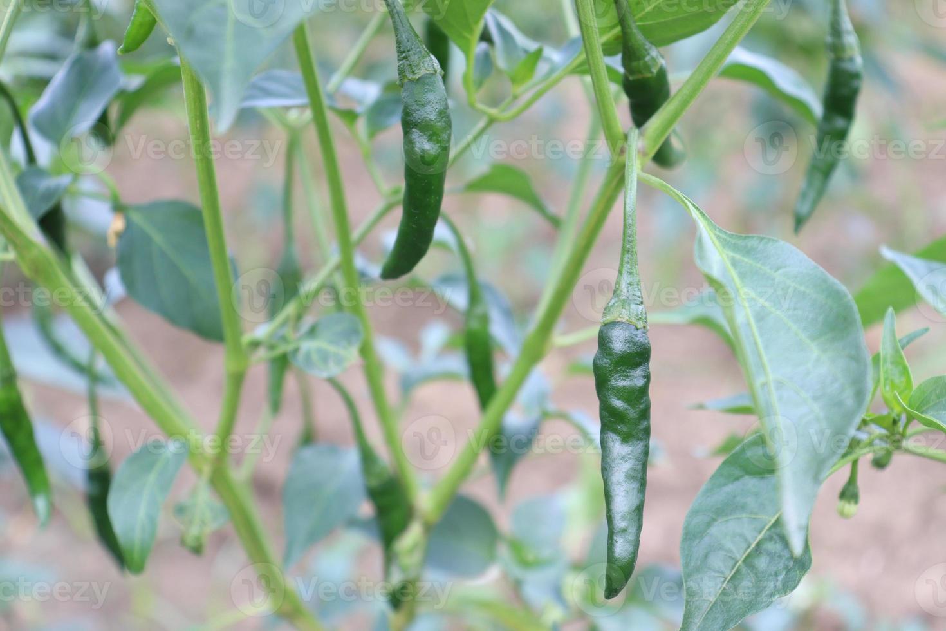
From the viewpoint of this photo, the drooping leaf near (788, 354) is 26.8 cm away.
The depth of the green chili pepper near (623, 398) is 28.9 cm.
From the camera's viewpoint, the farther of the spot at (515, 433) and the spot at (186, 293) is the spot at (515, 433).
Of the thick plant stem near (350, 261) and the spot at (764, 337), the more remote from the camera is the thick plant stem near (350, 261).
